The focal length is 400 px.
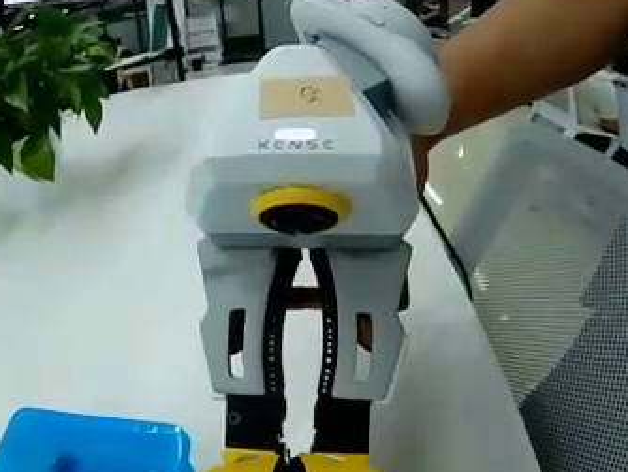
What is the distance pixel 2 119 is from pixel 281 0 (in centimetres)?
603.3

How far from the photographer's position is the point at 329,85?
0.342 ft

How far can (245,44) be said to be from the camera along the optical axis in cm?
569.1

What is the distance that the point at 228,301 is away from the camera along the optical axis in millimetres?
154

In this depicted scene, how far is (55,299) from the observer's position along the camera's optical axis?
13.82 inches

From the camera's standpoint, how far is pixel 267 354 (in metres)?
0.151

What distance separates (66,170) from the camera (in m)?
0.716

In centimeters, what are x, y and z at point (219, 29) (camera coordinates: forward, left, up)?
(555.0, 142.4, 330.1)

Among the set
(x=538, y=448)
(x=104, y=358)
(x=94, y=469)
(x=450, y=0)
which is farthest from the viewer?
(x=450, y=0)

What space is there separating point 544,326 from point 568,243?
7.4 centimetres

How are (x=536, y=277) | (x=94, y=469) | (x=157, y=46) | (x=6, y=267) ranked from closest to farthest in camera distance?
(x=94, y=469)
(x=536, y=277)
(x=6, y=267)
(x=157, y=46)

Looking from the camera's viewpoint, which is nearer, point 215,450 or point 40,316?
point 215,450

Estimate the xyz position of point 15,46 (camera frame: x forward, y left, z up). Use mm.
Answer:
(436, 450, 314)

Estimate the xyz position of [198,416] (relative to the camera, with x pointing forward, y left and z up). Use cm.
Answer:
(24.3, 7.8, -12.3)

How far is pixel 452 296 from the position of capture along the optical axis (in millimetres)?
347

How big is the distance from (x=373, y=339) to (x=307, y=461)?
59mm

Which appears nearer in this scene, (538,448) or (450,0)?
(538,448)

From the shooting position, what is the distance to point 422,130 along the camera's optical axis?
12.4cm

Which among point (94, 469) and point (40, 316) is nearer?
point (94, 469)

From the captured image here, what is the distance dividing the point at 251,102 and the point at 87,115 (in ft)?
1.906

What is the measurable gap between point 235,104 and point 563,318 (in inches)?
11.84

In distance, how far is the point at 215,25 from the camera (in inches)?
216.79

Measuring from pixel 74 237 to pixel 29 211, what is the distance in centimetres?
19.7
